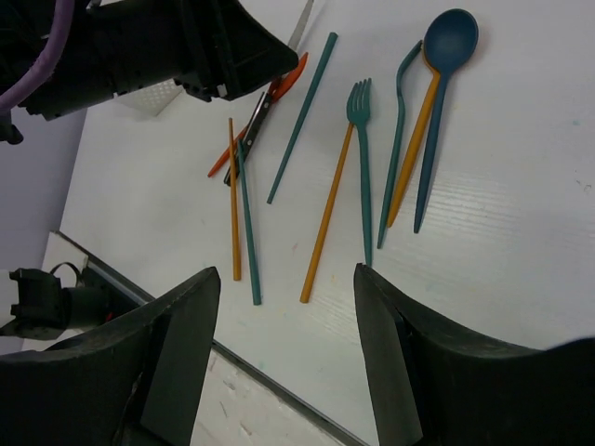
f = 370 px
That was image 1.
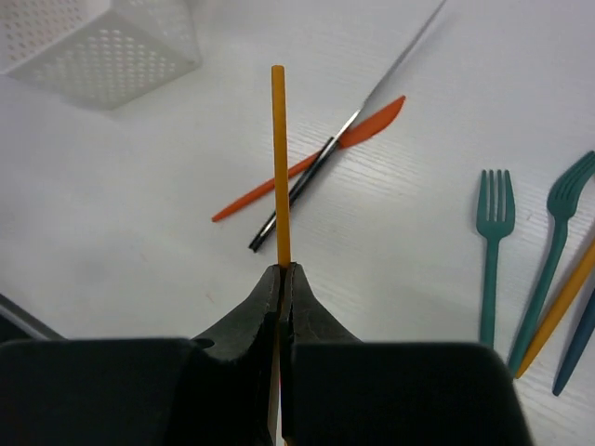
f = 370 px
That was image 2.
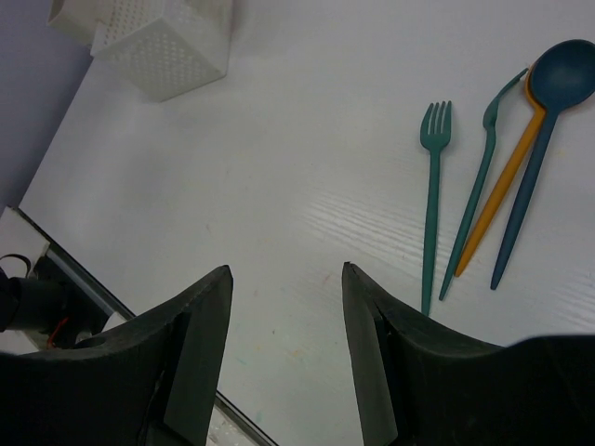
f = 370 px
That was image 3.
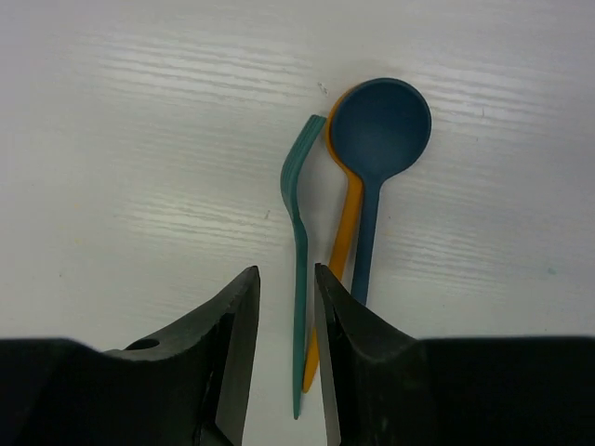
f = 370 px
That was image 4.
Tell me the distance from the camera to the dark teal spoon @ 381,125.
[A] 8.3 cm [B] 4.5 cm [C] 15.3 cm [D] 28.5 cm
C
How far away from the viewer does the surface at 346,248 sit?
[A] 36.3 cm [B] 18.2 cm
B
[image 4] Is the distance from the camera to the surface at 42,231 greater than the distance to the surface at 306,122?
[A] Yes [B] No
A
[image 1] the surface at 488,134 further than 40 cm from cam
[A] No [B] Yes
A
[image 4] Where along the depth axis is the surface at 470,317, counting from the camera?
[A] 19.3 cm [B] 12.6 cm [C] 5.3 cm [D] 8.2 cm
A
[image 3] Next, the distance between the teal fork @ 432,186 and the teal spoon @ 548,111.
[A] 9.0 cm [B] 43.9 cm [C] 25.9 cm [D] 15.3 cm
A
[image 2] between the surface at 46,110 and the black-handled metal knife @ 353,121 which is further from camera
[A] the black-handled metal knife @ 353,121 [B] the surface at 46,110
B
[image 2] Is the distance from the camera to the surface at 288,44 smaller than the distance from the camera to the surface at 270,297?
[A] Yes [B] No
B
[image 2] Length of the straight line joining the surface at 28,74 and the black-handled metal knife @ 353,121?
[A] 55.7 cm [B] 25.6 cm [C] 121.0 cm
B
